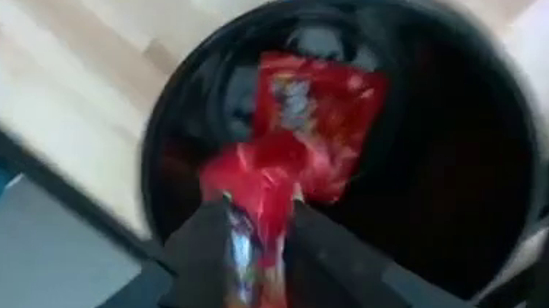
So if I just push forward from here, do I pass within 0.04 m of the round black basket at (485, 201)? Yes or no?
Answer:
no
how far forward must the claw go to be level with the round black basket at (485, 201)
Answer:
0.073 m
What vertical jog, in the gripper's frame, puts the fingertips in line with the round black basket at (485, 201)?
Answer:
down by 0.031 m
